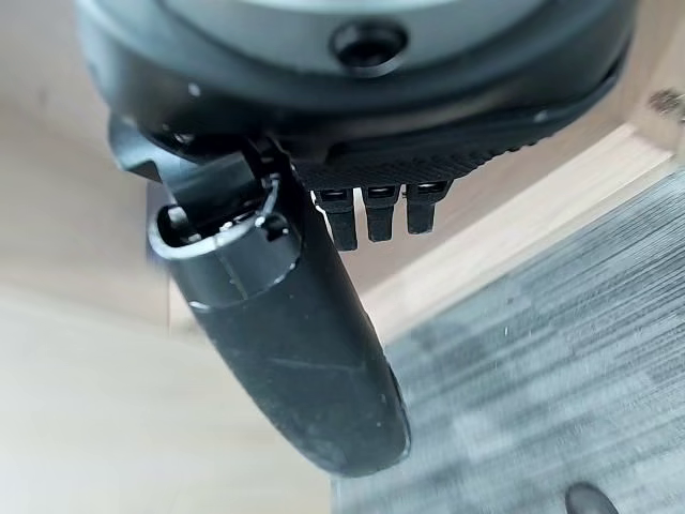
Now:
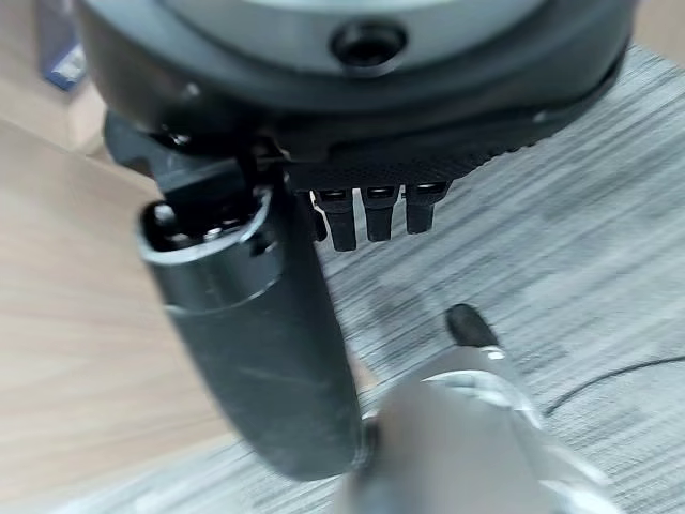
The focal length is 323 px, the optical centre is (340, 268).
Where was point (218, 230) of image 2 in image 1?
moved
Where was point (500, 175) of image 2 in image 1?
[602, 318]
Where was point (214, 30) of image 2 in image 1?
on the gripper
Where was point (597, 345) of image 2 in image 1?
out of view
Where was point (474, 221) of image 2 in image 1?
[575, 371]
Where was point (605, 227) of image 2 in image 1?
out of view
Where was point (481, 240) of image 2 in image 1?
[586, 397]
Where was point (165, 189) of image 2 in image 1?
on the gripper
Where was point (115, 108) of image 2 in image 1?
on the gripper
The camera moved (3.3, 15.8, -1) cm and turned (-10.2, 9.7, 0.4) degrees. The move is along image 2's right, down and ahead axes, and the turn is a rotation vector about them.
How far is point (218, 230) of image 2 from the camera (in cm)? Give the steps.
Same point in image 1: it moved, so can't triangulate
Depth ≈ 6.1 cm
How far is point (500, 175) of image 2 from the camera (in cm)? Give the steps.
Same point in image 1: (602, 318)
Lens distortion: small
Corrected for the turn = (602, 318) rotated by (10.2, -9.7, -0.4) degrees = (520, 256)
Shift in y = 256 - 175 = 81 px
Pixels from centre = 256 - 268 = -12 px
Depth = (focal length * move down - pixels from centre * move ahead) / shift = (323 * 15.8 - (-12) * (-1)) / 81 = (5103.4 - 12) / 81 = 5091.4 / 81 = 62.9 cm
